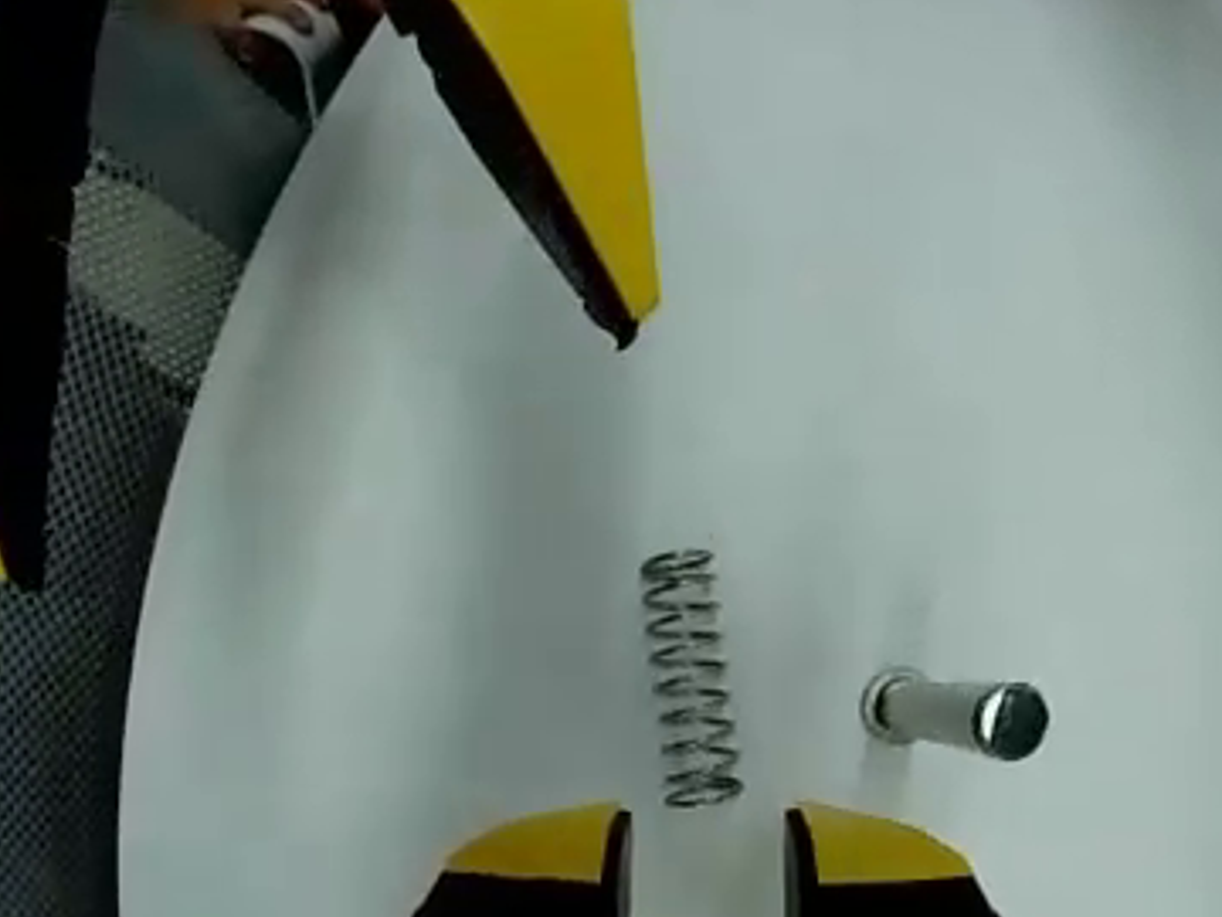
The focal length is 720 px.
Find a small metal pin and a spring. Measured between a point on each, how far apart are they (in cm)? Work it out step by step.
Small metal pin: pixel (989, 718), depth: about 9.0 cm
Spring: pixel (690, 663), depth: about 14.9 cm
Offset across the image: about 4.1 cm
Depth offset = 14.9 - 9.0 = 5.9 cm
Distance = sqrt(offset across the image^2 + depth offset^2) = sqrt(4.1^2 + 5.9^2) = 7.2 cm
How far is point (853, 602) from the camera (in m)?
0.15
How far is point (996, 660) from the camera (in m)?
0.15
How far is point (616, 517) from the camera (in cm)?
15.7
